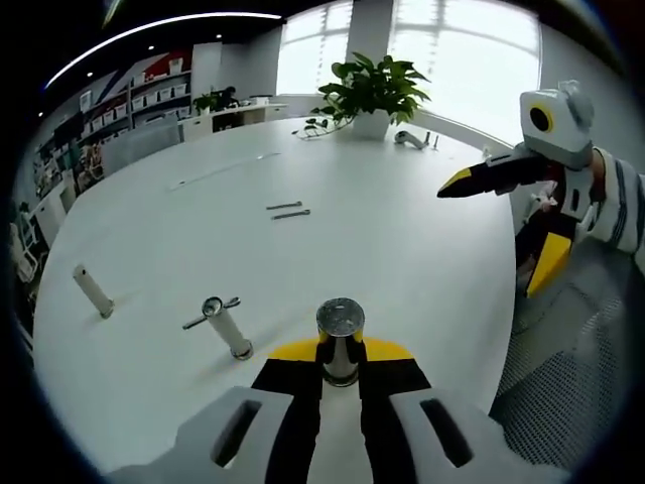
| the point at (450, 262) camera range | 241 millimeters |
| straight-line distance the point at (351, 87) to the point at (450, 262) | 714 millimeters |
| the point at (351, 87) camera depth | 619 millimeters |
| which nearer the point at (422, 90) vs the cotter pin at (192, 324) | The cotter pin at (192, 324) |
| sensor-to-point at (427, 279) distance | 217 millimeters |
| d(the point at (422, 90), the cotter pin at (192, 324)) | 2643 millimeters |
